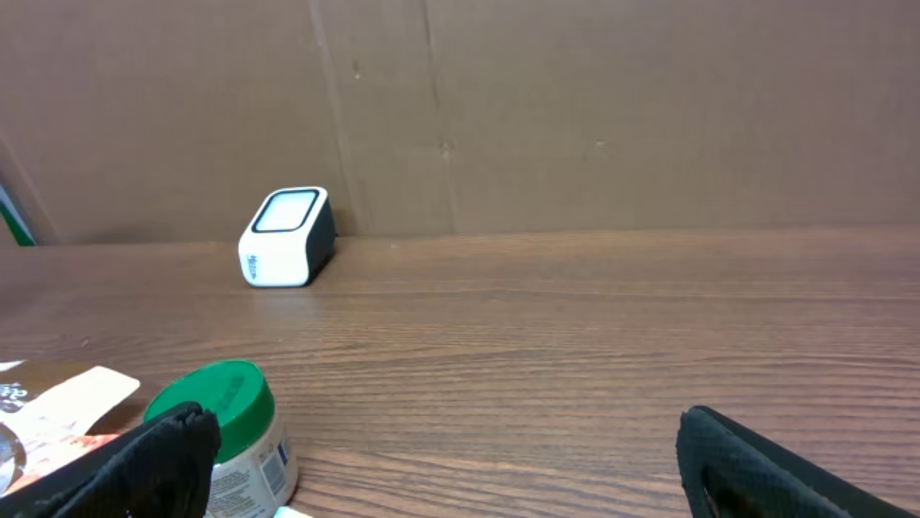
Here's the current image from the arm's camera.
**Question:** For the next grasp on the jar at 253,476, shift left or shift right?
**Answer:** To bring the tool in line with the jar at 253,476, nudge it left.

**Question:** by how far is the jar at 253,476 above or below the gripper axis in the wrist cam image
(Unit: inches)
**Answer:** In the end effector frame, the vertical misalignment between the approach axis and the jar at 253,476 is 6.0 in down.

**Question:** how far ahead of the gripper tips is the jar at 253,476 along its axis
(Unit: inches)
**Answer:** Only counting the approach direction, the jar at 253,476 is forward of the fingertip plane by 4.5 in.

